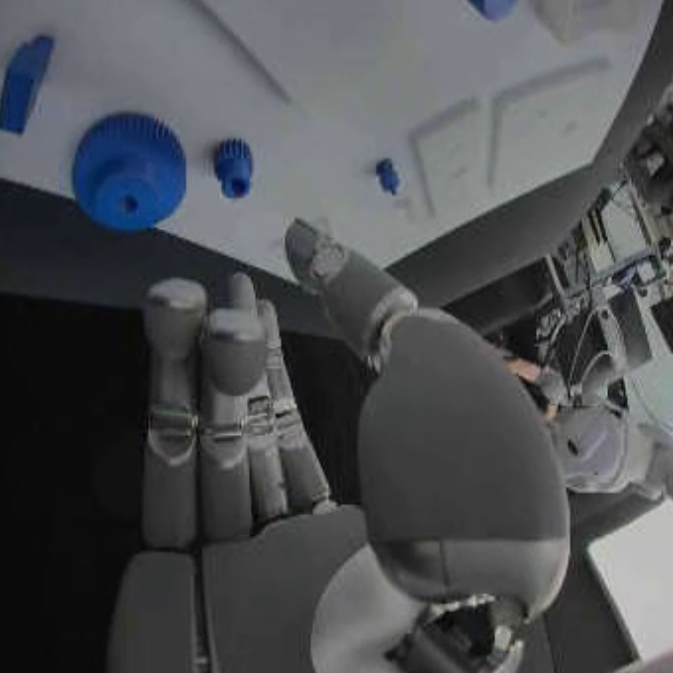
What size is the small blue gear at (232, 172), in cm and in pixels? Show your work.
Real span ≈ 2.7 cm
Edges: (232, 139), (232, 198)
Span in pixels = 198 - 139 = 59 px
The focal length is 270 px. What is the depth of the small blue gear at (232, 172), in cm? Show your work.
Depth = focal length × real span / span in pixels = 270 × 2.7 / 59 = 12.4 cm
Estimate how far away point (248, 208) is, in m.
0.173
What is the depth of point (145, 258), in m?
0.180
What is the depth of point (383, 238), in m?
0.273
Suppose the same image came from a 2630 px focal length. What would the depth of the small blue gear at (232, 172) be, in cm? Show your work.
Depth = focal length × real span / span in pixels = 2630 × 2.7 / 59 = 120.4 cm
